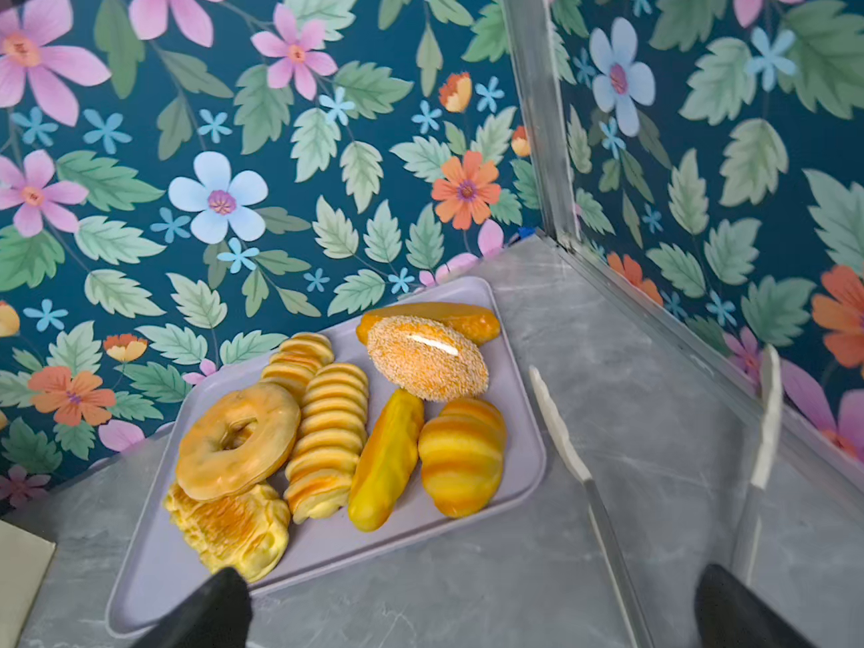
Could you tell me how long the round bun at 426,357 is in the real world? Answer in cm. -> 11.1
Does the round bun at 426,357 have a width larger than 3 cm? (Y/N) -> Y
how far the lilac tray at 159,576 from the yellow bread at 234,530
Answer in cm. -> 11.3
